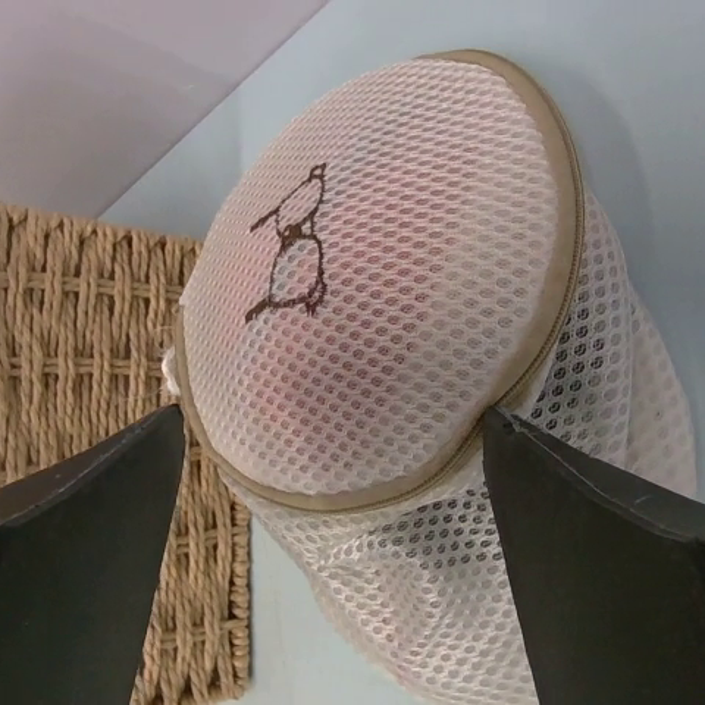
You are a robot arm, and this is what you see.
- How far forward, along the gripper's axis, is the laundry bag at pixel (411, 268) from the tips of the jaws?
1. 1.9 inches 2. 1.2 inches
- 2
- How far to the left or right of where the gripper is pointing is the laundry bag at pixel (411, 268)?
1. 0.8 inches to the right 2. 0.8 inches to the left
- 1
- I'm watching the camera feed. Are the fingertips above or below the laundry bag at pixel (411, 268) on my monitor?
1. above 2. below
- 2
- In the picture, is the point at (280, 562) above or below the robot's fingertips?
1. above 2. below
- 2
